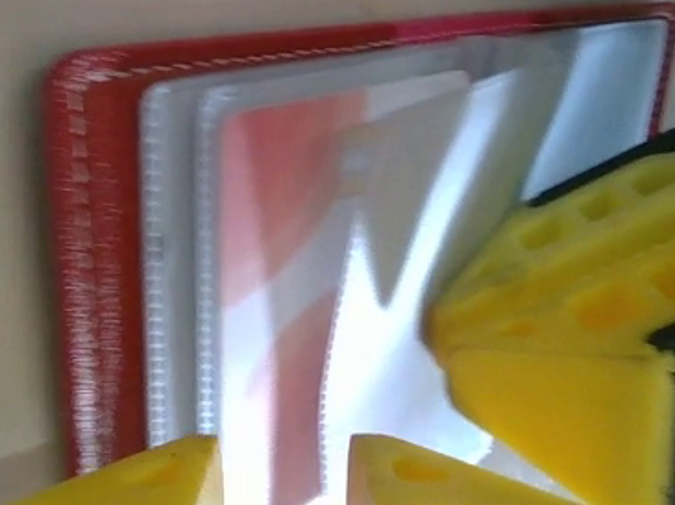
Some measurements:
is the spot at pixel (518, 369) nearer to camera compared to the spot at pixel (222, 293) no
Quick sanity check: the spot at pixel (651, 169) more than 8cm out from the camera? yes
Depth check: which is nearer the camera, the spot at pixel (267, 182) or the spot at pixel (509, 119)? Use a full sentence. Between the spot at pixel (267, 182) and the spot at pixel (509, 119), the one closer to the camera is the spot at pixel (267, 182).
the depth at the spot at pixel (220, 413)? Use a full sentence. In camera coordinates, the spot at pixel (220, 413) has a depth of 11.2cm.
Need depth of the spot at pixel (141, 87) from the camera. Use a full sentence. The distance between the lens and the spot at pixel (141, 87) is 8.6cm.
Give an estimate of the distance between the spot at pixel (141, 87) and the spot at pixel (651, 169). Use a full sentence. The spot at pixel (141, 87) and the spot at pixel (651, 169) are 10.8cm apart.
